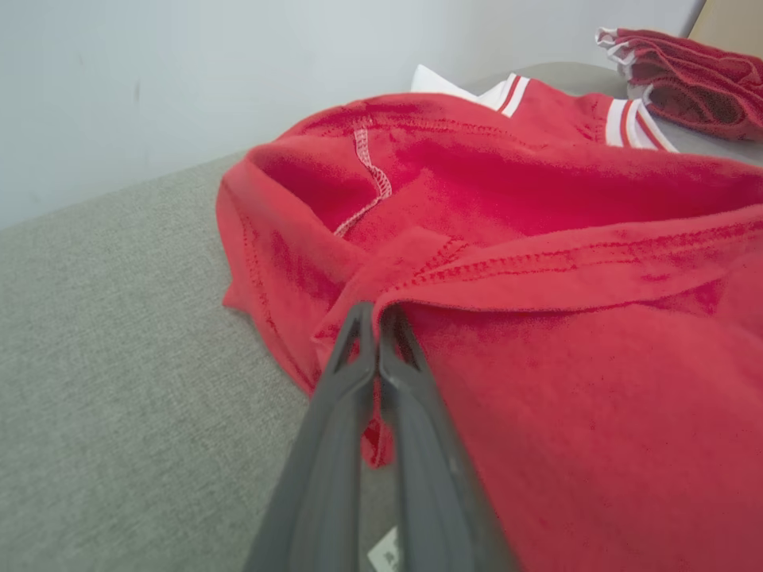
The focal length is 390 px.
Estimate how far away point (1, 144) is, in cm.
30.6
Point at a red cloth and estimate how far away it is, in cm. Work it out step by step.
Location: (722, 92)
Opposite edges: (694, 129), (715, 49)
Apparent size = √((715 - 694)² + (129 - 49)²) = 83 px
Actual size ≈ 5.8 cm
Depth = focal length · actual size / apparent size = 390 · 5.8 / 83 = 27.3 cm
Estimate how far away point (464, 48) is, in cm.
54.6
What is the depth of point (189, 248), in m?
0.172
